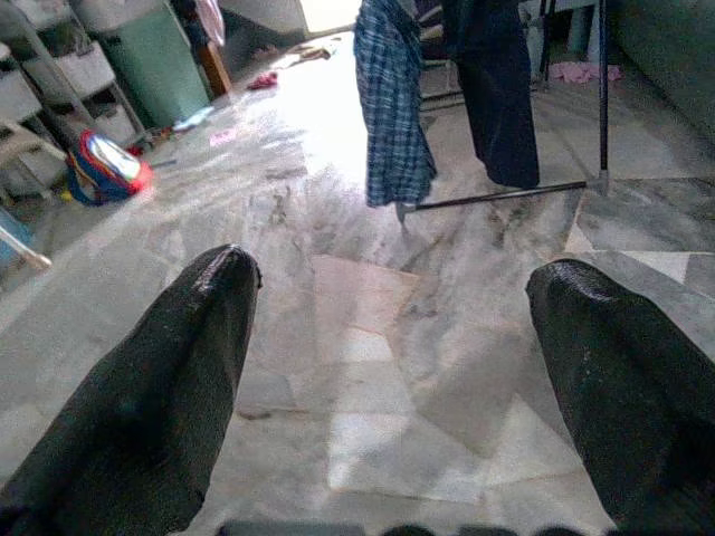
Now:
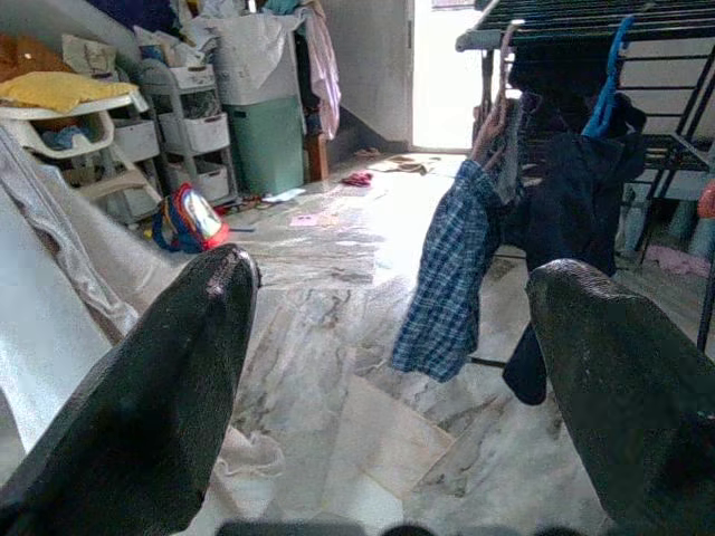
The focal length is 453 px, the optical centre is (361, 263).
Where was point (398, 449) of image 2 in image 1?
[371, 299]
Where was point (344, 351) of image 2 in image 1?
[300, 238]
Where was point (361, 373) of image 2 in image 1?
[320, 251]
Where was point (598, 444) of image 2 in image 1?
on the gripper
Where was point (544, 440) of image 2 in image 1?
[492, 252]
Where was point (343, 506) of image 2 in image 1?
[337, 355]
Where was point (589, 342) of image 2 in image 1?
on the gripper
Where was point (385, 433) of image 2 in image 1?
[357, 291]
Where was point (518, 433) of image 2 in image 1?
[470, 254]
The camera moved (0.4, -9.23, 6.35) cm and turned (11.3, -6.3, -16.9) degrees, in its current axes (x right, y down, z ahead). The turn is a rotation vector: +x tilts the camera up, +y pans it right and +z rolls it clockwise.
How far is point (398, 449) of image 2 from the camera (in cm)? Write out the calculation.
Match in image 1: (371, 299)
Lens distortion: small
With the camera's turn undone = (371, 299) rotated by (-11.3, 6.3, 16.9) degrees = (397, 400)
Disparity in y = 400 − 449 = -49 px
Pixels from centre = 400 − 263 = 137 px
Depth = (focal length × move down − pixels from centre × move ahead) ÷ disparity = (453 × (-9.23) − 137 × 6.35) ÷ (-49) = (-4181.19 − 869.95) ÷ (-49) = -5051.14 ÷ (-49) = 103.1 cm
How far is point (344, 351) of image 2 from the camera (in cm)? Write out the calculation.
Match in image 1: (300, 238)
Lens distortion: small
With the camera's turn undone = (300, 238) rotated by (-11.3, 6.3, 16.9) degrees = (346, 317)
Disparity in y = 317 − 351 = -34 px
Pixels from centre = 317 − 263 = 54 px
Depth = (focal length × move down − pixels from centre × move ahead) ÷ disparity = (453 × (-9.23) − 54 × 6.35) ÷ (-34) = (-4181.19 − 342.9) ÷ (-34) = -4524.09 ÷ (-34) = 133.1 cm
